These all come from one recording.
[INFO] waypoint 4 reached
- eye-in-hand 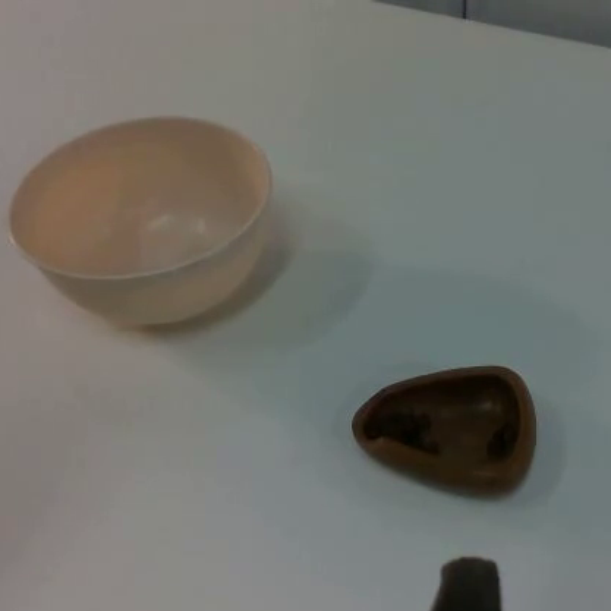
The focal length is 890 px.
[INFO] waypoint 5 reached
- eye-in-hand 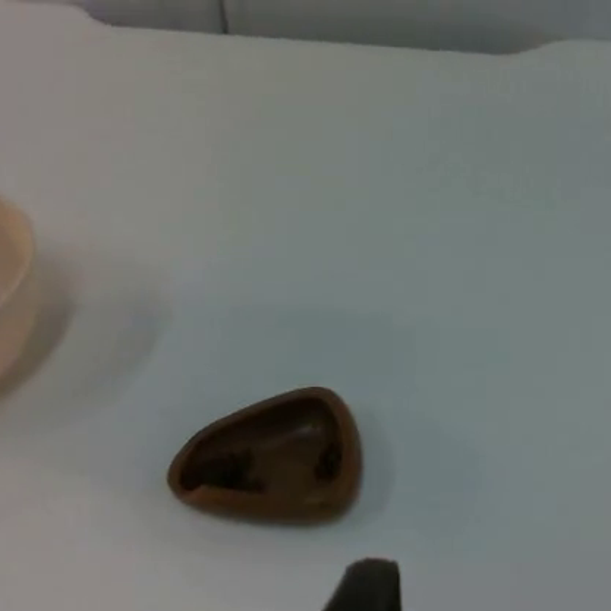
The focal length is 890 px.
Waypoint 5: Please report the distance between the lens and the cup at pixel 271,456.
46.3 cm
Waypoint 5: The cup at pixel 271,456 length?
9.4 cm
